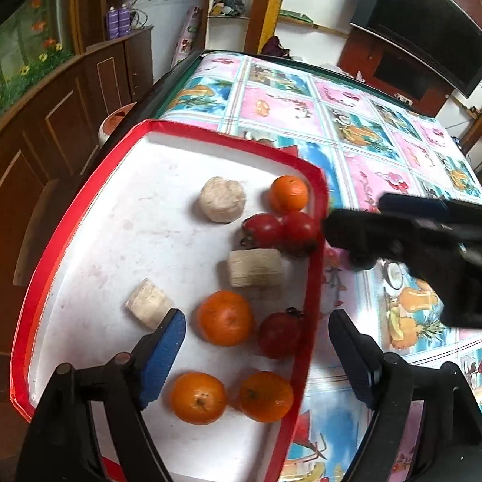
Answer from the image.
[INFO] the tomato camera distance: 13.6 cm
[INFO] the tomato physical width: 2.7 cm
[INFO] the bright picture cloth depth value: 35.7 cm
